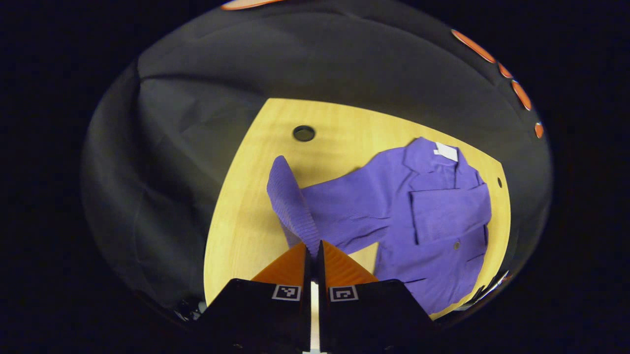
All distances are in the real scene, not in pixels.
### Give me the direct distance from the spot at pixel <339, 183> to the spot at pixel <296, 98>.
About 32.6cm.

### depth from camera for the spot at pixel <234, 193>
About 28.9cm.

### When you look at this photo, can you tell me which of the two, the spot at pixel <296, 98> or the spot at pixel <330, 196>, is positioned farther away from the camera that took it?
The spot at pixel <296, 98>.

### Can you tell if the spot at pixel <305, 295> is closer to the camera than the spot at pixel <236, 178>? Yes or no?
Yes.

### Need depth of the spot at pixel <339, 183> from the camera.
About 30.2cm.

### the depth at the spot at pixel <438, 204>?
About 28.7cm.

